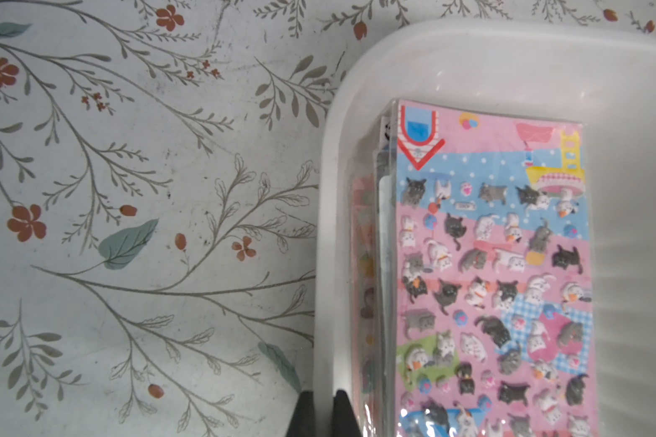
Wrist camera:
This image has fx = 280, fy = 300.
What's the camera's distance to the pink cat sheet at (495, 395) in cm? Leave out the unit.

11.4

Do we move right or left to line up with the pink cat sheet at (495, 395)?

right

